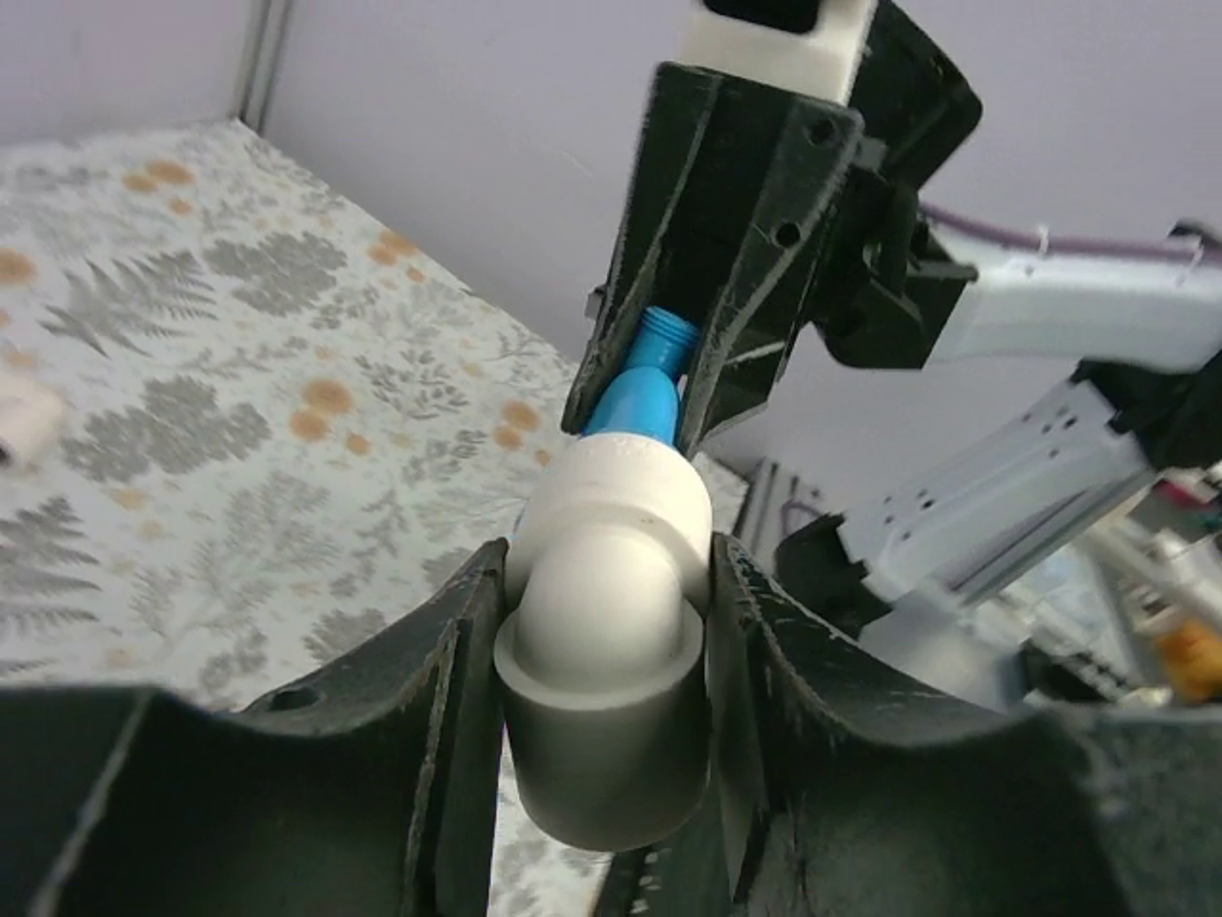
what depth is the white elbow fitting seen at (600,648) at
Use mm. 109 millimetres
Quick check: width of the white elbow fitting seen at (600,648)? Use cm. 3.2 centimetres
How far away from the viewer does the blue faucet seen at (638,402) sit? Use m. 0.186 metres
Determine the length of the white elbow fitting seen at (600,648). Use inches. 2.8 inches
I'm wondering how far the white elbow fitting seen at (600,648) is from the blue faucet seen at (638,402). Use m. 0.087 metres
